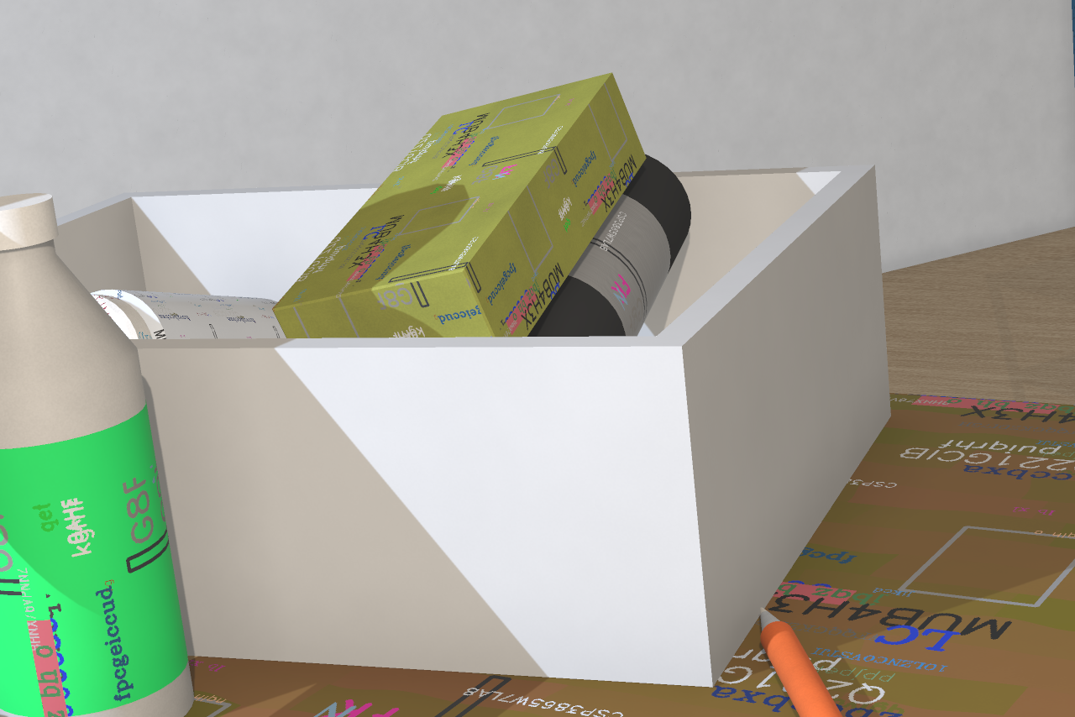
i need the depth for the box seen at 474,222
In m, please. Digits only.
0.779

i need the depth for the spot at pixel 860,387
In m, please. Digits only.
0.897

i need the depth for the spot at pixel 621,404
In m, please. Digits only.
0.672

